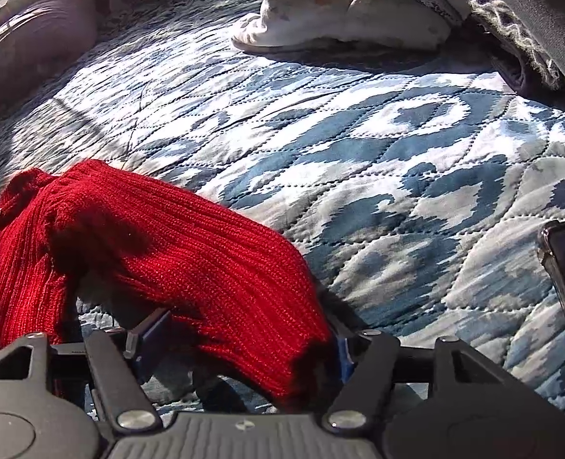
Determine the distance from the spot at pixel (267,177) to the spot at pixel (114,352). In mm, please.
Approx. 171 mm
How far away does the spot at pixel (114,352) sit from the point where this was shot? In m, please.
Approx. 0.076 m
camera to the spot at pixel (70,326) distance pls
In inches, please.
Approx. 6.4 in
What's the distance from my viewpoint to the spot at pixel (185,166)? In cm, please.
Approx. 27.0 cm
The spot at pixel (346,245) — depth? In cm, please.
Approx. 17.6 cm
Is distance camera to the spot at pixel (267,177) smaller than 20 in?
Yes
